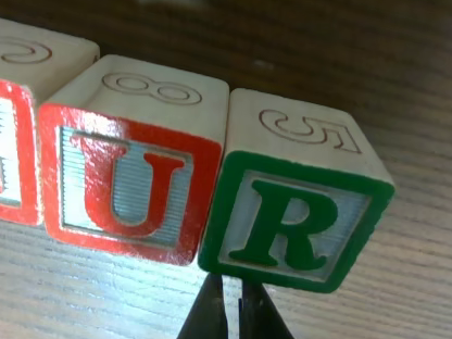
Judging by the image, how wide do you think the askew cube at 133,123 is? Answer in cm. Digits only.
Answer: 3
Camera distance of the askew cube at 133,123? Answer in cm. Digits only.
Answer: 6
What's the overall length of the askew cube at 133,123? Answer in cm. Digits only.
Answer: 4
